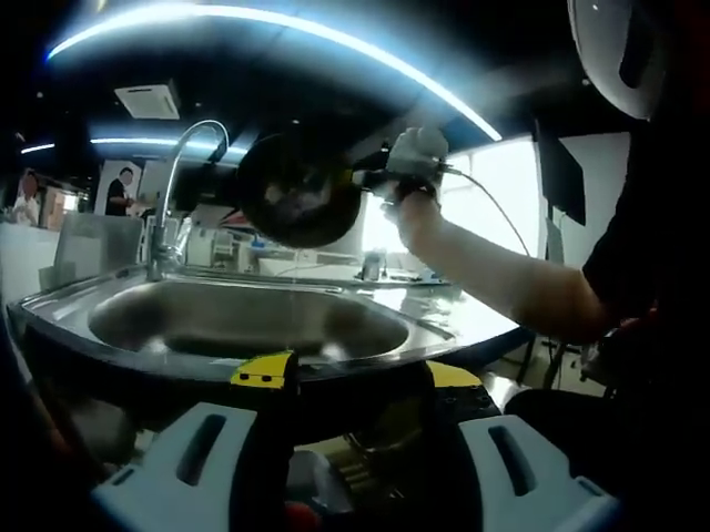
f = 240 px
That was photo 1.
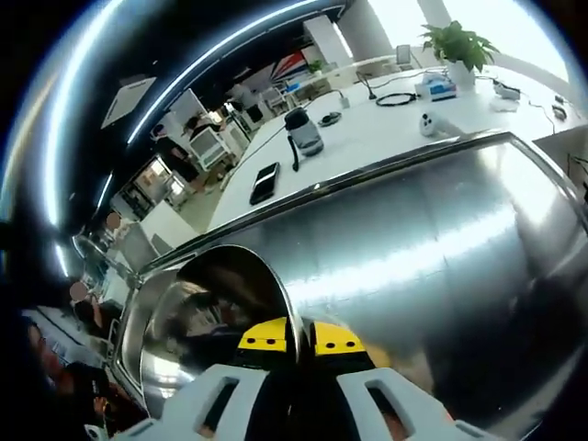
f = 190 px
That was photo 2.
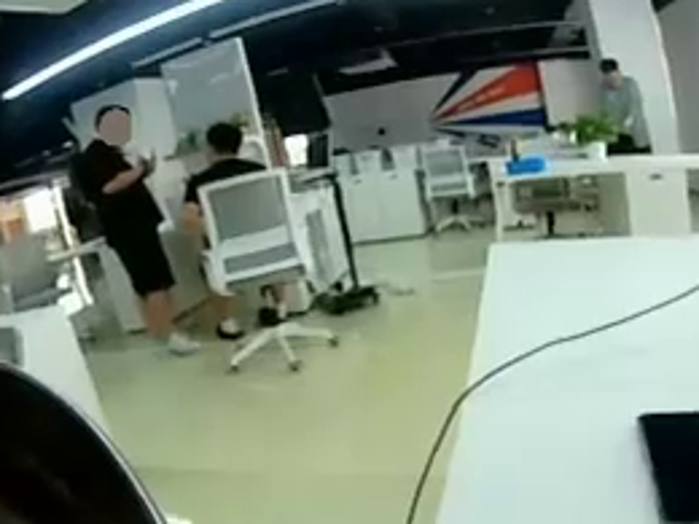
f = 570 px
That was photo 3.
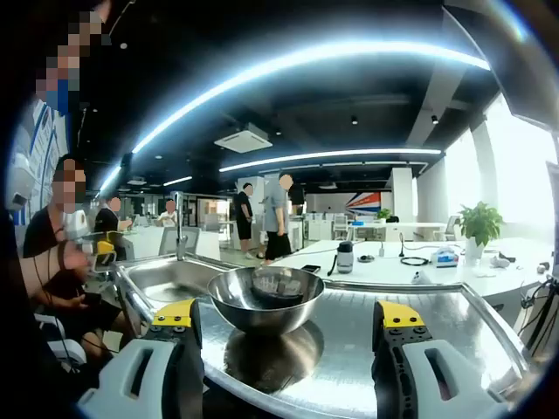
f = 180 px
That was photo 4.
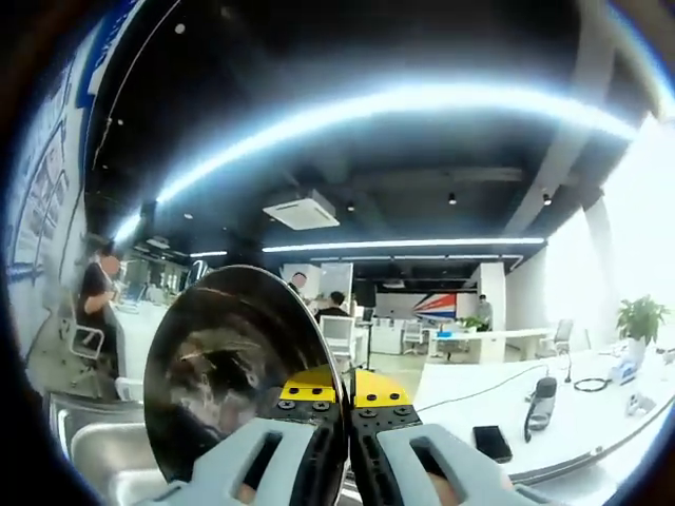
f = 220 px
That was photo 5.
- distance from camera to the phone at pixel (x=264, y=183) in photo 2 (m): 0.51
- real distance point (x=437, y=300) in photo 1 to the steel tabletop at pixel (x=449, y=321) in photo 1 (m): 0.17
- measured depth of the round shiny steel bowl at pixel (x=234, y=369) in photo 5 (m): 0.15
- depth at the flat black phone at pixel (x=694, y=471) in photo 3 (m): 0.37
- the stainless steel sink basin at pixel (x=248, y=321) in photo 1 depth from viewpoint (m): 0.44
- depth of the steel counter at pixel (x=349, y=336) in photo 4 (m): 0.24
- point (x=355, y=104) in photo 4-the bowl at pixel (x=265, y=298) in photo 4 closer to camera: bowl at pixel (x=265, y=298) in photo 4
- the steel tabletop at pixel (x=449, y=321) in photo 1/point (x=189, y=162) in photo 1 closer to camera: steel tabletop at pixel (x=449, y=321) in photo 1
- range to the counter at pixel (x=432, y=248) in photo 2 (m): 0.16
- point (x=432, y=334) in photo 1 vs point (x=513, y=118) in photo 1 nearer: point (x=432, y=334) in photo 1
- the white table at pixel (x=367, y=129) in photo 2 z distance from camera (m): 0.47
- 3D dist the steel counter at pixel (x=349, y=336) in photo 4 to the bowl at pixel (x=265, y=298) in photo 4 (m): 0.17
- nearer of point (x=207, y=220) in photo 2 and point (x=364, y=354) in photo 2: point (x=364, y=354) in photo 2
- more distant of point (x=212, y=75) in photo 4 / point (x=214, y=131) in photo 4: point (x=214, y=131) in photo 4
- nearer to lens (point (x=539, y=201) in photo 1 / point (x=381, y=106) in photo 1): point (x=539, y=201) in photo 1
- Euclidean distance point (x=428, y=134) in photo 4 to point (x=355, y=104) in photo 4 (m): 1.99
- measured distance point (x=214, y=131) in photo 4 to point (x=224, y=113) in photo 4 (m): 0.64
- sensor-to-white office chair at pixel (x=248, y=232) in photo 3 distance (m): 2.76
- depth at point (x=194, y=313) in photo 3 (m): 3.59
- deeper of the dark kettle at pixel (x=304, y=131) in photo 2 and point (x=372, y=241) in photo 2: dark kettle at pixel (x=304, y=131) in photo 2
